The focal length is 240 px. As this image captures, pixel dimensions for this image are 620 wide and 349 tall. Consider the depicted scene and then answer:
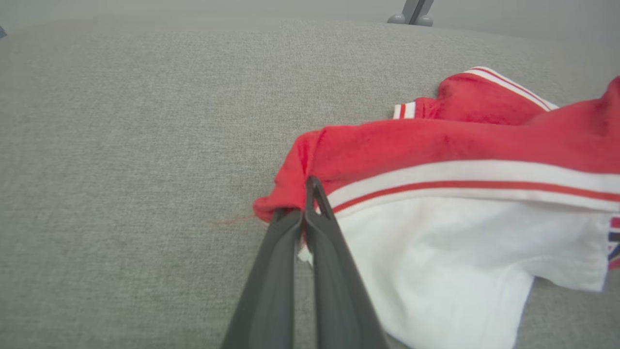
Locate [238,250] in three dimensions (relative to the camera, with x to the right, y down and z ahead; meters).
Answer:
(-0.038, 0.045, 0.128)

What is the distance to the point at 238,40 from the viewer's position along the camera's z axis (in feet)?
0.763

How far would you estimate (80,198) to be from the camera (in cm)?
13.9

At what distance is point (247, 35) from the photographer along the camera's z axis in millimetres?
240

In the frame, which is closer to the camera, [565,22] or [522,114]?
[522,114]

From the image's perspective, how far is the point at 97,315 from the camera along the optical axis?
110 mm

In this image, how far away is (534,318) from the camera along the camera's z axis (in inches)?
4.74

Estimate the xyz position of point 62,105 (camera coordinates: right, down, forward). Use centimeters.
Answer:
(-19.4, -4.8, 17.8)

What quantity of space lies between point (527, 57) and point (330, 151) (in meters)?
0.287

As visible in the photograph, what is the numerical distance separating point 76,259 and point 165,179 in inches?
2.40

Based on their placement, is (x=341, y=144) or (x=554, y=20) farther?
(x=554, y=20)

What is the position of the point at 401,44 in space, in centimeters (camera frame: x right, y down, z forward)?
(9.7, -12.8, 24.6)

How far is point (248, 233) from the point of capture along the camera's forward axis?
0.435 feet

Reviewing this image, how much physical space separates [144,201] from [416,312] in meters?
0.159

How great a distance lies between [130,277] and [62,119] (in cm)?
14.2

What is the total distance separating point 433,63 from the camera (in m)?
0.228

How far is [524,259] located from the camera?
0.122 m

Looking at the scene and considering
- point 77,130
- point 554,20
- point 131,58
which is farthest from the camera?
point 554,20

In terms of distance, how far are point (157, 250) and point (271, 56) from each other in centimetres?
18.2

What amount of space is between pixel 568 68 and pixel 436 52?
6.18 inches

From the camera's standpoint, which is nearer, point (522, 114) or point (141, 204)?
point (141, 204)

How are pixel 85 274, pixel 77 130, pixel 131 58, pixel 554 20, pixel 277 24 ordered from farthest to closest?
pixel 554 20 > pixel 277 24 > pixel 131 58 > pixel 77 130 > pixel 85 274

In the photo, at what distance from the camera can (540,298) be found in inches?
4.93
